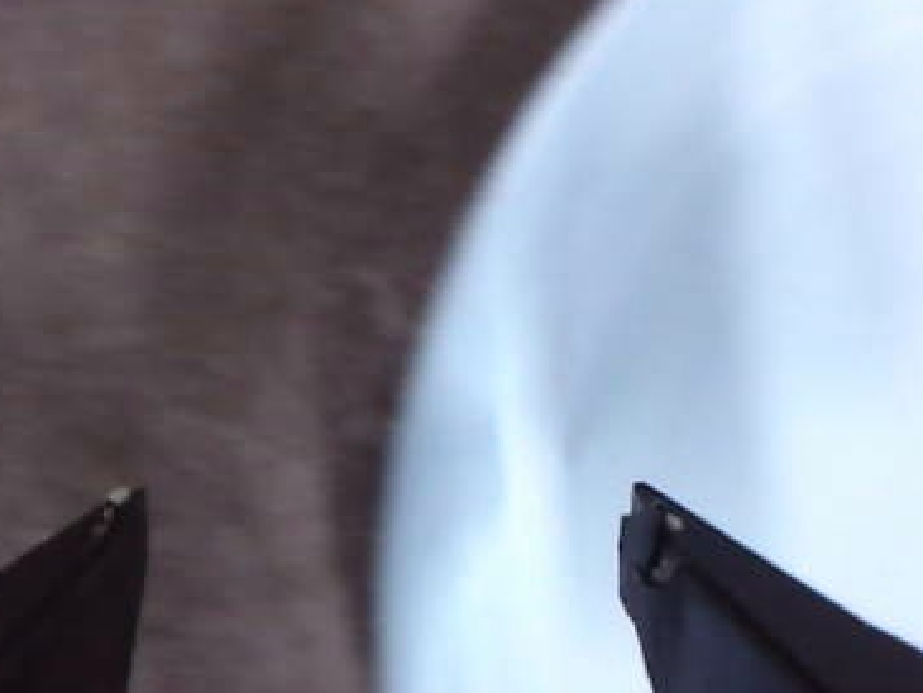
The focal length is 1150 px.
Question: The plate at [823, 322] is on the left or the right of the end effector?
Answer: Right.

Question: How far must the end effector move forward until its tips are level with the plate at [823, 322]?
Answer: 37 mm.

